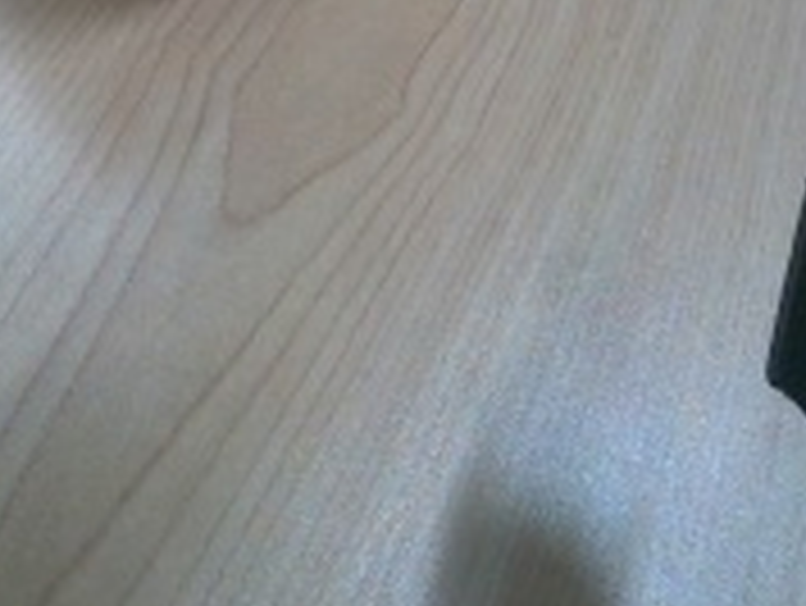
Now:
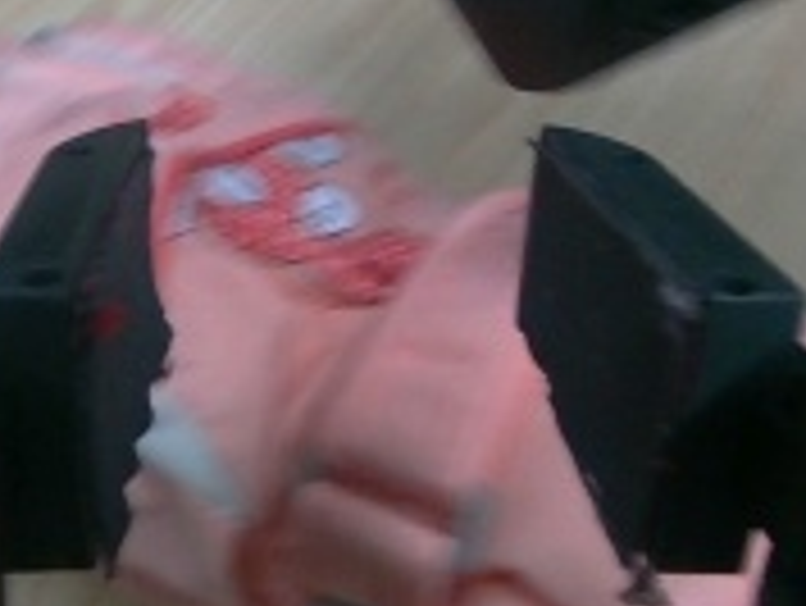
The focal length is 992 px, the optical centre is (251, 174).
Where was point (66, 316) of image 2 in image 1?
on the gripper
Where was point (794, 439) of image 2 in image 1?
on the gripper
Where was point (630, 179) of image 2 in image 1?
on the gripper
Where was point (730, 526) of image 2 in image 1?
on the gripper
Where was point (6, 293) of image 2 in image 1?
on the gripper
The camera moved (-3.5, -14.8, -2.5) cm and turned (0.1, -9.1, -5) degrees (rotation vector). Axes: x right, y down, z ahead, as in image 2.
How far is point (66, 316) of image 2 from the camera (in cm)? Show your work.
In image 1: it moves with the camera, so can't triangulate
Estimated depth ≈ 7.3 cm
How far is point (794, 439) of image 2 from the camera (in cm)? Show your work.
In image 1: it moves with the camera, so can't triangulate
Estimated depth ≈ 6.9 cm
